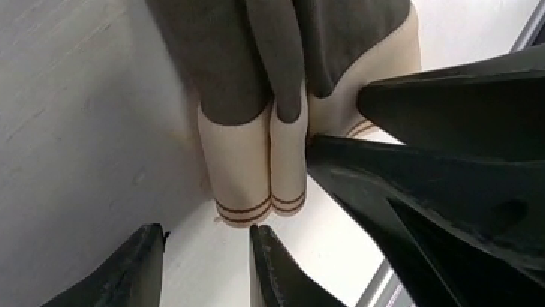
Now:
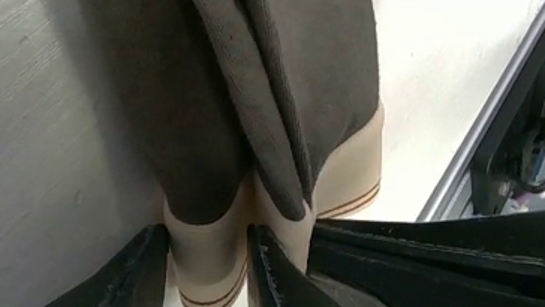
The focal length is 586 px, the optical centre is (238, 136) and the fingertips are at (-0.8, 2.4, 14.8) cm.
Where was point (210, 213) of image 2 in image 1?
[241, 115]
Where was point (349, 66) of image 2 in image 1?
out of view
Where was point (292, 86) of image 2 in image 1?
out of view
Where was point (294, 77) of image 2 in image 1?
out of view
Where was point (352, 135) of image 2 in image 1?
[389, 34]
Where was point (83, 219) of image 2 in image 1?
[98, 125]
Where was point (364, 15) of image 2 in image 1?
out of view
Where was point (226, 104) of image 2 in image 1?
[240, 0]
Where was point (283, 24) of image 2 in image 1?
out of view
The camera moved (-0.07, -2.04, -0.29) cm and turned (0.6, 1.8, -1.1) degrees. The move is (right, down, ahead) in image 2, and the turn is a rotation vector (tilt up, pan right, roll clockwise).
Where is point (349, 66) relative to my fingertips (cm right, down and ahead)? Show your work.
Match in image 1: out of view, so can't triangulate
Depth by eye ≈ 15.3 cm
Right of the camera = (x - centre x) × depth / focal length = (349 - 238) × 15.3 / 586 = 2.9 cm
Down from the camera = (y - centre y) × depth / focal length = (66 - 136) × 15.3 / 586 = -1.8 cm
Offset = (right, down, depth) - fingertips = (2.9, -1.8, 15.3) - (-0.8, 2.4, 14.8) = (3.7, -4.2, 0.5) cm
If I closed now, would that point be between the fingertips? no
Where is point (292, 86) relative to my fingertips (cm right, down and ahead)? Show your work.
Match in image 1: out of view, so can't triangulate
Depth by eye ≈ 13.6 cm
Right of the camera = (x - centre x) × depth / focal length = (292 - 238) × 13.6 / 586 = 1.3 cm
Down from the camera = (y - centre y) × depth / focal length = (86 - 136) × 13.6 / 586 = -1.2 cm
Offset = (right, down, depth) - fingertips = (1.3, -1.2, 13.6) - (-0.8, 2.4, 14.8) = (2.1, -3.6, -1.2) cm
If I closed now, would that point be between the fingertips? no
